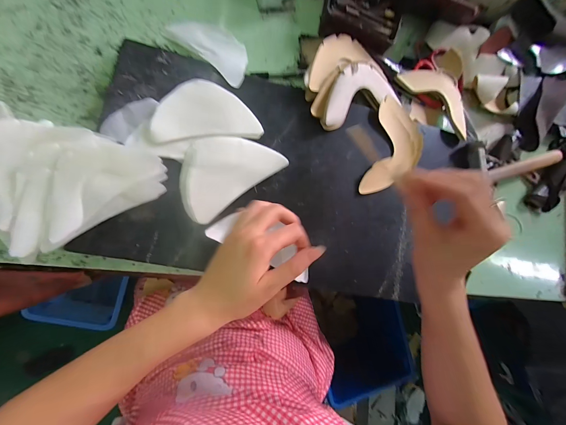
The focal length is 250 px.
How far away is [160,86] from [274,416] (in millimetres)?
418

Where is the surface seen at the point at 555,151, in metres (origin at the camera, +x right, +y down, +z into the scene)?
(0.550, -0.124, 0.497)

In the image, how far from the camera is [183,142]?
0.346m

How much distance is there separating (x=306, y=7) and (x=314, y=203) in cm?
34.8

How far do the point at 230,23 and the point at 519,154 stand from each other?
0.583 metres

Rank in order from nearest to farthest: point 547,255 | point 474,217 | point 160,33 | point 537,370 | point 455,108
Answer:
point 474,217, point 160,33, point 455,108, point 547,255, point 537,370

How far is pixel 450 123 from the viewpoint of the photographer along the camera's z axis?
1.436 ft

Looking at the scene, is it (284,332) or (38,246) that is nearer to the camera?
(38,246)

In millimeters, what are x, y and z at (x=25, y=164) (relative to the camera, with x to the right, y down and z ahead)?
(-322, -60, 308)

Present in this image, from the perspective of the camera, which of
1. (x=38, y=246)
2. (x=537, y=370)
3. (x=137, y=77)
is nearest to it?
(x=38, y=246)

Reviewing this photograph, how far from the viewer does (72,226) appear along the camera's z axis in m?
0.307

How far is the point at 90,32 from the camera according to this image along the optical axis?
364 mm

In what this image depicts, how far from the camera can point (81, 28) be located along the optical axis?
1.188 ft

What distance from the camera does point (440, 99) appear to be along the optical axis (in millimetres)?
455

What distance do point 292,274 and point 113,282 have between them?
3.536ft

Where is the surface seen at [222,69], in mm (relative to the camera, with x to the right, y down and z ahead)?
(-91, -214, 369)

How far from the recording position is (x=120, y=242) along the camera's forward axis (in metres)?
0.325

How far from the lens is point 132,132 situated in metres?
0.336

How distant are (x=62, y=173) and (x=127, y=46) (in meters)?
0.196

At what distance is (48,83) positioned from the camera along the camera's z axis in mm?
347

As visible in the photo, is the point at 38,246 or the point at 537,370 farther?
the point at 537,370

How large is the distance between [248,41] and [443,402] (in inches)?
22.91

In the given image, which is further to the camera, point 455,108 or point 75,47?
point 455,108
